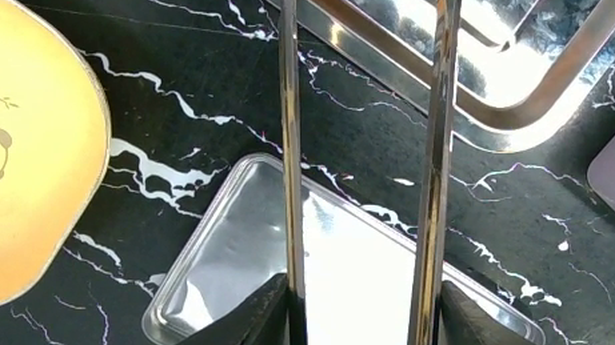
distance from fingertips to the rectangular steel tray @ 360,264 - 126mm
distance from fingertips to the yellow panda-print dish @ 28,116 - 195mm
